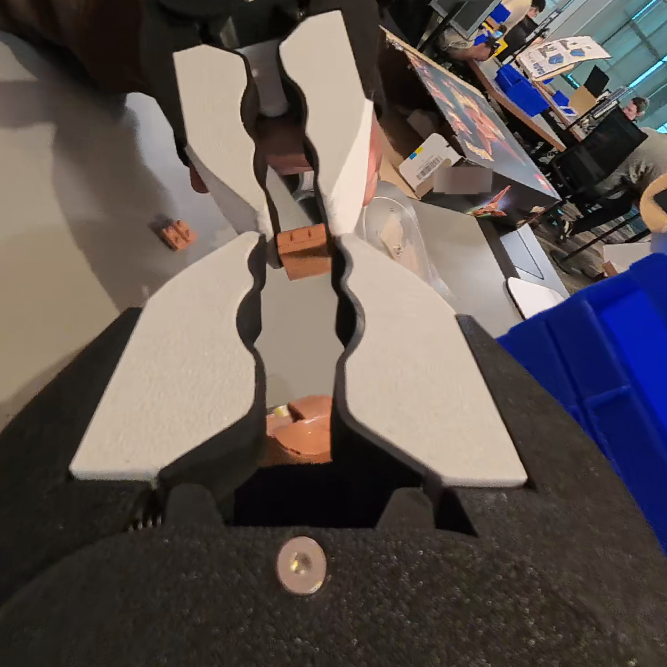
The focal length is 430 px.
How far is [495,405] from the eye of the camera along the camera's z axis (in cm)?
8.0

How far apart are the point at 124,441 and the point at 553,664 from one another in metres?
0.059

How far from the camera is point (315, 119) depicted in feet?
0.465

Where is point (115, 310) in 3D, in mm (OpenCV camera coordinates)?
(-112, -13, 209)

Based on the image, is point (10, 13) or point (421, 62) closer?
point (10, 13)

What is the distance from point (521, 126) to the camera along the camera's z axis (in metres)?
2.497

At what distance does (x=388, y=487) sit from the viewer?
7.6cm

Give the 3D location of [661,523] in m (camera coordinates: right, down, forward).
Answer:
(0.136, 0.076, 0.209)

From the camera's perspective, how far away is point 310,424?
20.3 cm

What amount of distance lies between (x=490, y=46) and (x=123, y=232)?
108.14 inches

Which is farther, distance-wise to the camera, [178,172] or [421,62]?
[421,62]

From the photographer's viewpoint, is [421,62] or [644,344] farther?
[421,62]

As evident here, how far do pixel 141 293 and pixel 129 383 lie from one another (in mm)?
164

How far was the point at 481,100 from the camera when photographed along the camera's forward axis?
68.4 cm

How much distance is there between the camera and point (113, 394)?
0.074 m

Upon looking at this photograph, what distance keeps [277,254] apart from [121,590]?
4.31 inches

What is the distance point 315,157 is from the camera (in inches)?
5.55
